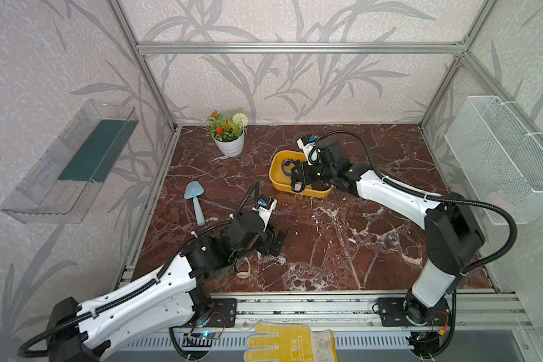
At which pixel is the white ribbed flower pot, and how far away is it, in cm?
(233, 147), 106.4 cm
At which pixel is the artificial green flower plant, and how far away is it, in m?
(223, 129), 1.005 m
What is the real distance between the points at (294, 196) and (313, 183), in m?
0.22
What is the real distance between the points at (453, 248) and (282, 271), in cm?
52.0
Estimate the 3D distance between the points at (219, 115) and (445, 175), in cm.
96.4
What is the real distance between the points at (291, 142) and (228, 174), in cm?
30.5
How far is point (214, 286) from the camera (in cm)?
80.1
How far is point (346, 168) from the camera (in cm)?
70.0
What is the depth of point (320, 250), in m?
0.87
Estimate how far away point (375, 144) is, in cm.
116.5
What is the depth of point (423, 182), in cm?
103.7
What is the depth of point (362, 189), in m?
0.62
